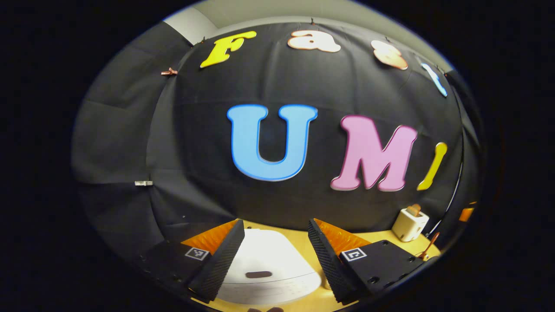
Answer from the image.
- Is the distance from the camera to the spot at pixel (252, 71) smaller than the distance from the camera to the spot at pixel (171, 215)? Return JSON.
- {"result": true}
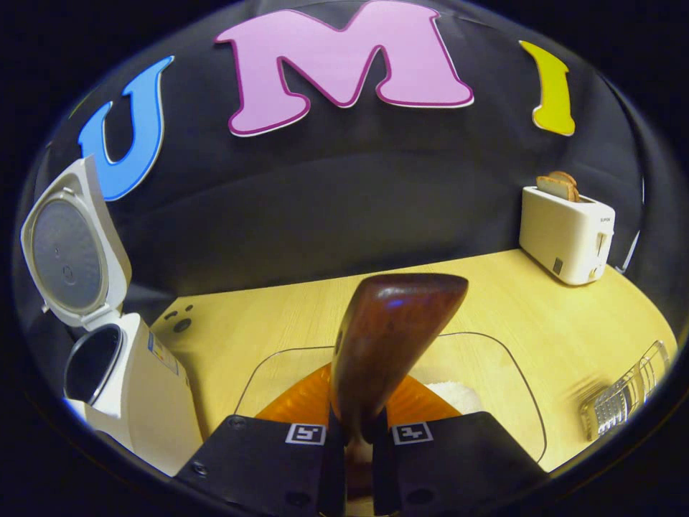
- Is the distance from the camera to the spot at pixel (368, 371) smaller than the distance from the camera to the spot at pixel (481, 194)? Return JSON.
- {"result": true}
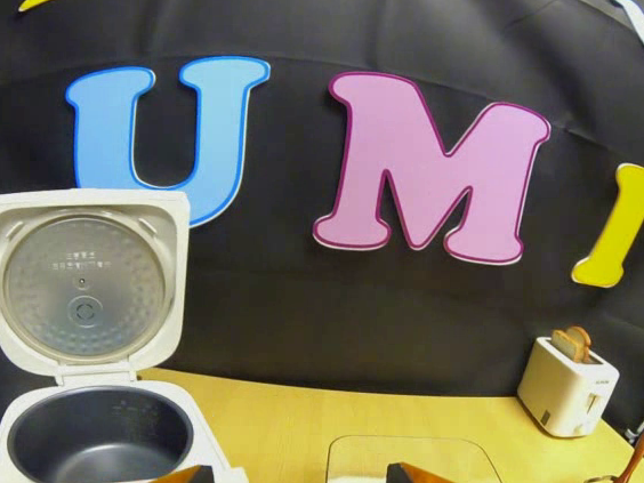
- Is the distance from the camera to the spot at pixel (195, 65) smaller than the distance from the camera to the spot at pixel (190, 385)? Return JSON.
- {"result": true}
